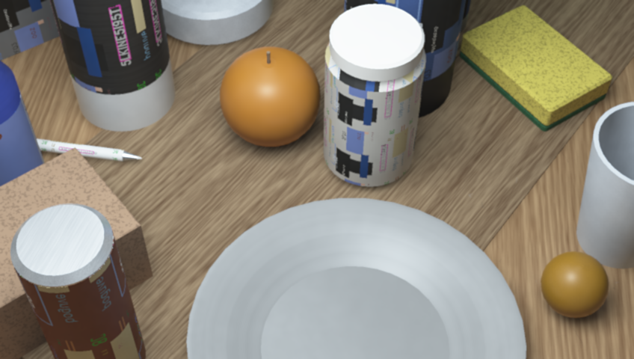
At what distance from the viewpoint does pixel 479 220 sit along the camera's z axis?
657mm

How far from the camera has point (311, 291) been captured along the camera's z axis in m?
0.614

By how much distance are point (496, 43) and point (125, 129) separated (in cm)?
30.0

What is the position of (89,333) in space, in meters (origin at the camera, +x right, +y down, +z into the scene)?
(-0.125, 0.084, 0.506)

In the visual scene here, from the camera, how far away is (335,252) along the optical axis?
0.629m

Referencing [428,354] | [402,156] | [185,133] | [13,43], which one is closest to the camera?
[428,354]

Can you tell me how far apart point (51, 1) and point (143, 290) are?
20.6cm

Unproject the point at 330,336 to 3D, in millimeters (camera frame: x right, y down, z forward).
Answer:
(8, 101, 592)

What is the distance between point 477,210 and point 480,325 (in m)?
0.103

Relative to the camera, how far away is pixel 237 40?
0.767m

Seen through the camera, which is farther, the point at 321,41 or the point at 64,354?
the point at 321,41

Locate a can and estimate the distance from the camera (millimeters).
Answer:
[77, 284], 470 millimeters

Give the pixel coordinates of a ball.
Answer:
[574,284]

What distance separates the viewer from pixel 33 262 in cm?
47.1

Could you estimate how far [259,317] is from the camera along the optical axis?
1.966 feet

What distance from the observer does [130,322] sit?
53.5 centimetres

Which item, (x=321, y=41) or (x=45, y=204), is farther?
(x=321, y=41)

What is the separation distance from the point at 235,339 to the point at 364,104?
0.564ft

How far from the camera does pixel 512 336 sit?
57.6 cm
